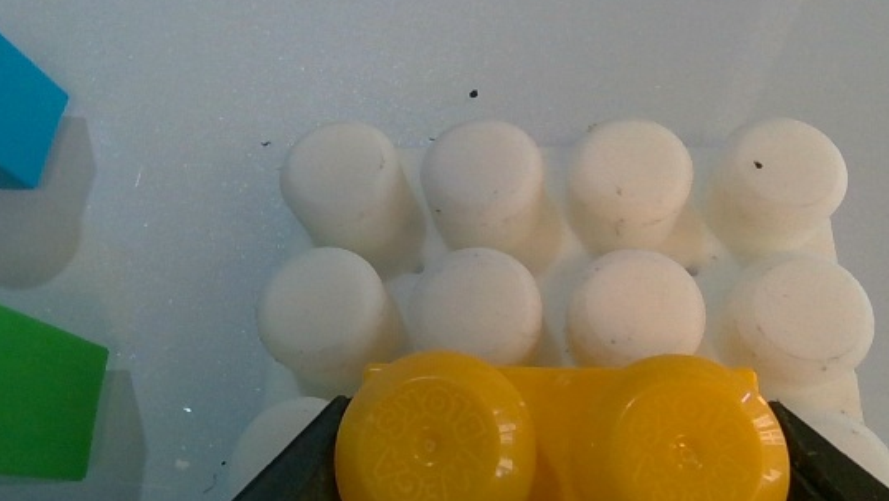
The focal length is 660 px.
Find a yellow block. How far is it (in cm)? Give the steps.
Pixel: (645, 470)
Edges: (336, 462), (788, 470)
Span in pixels = sqrt((788 - 336)^2 + (470 - 462)^2) = 452 px
Real span: about 5.5 cm
Distance = focal length * real span / span in pixels = 660 * 5.5 / 452 = 8.0 cm
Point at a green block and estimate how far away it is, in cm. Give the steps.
Pixel: (35, 377)
Edges: (24, 475), (38, 321)
Span in pixels = sqrt((38 - 24)^2 + (475 - 321)^2) = 155 px
Real span: about 2.9 cm
Distance = focal length * real span / span in pixels = 660 * 2.9 / 155 = 12.3 cm
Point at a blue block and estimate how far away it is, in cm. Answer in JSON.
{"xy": [17, 104], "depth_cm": 16.4}
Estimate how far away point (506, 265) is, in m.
0.123
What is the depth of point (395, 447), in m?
0.080
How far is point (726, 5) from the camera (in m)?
0.171
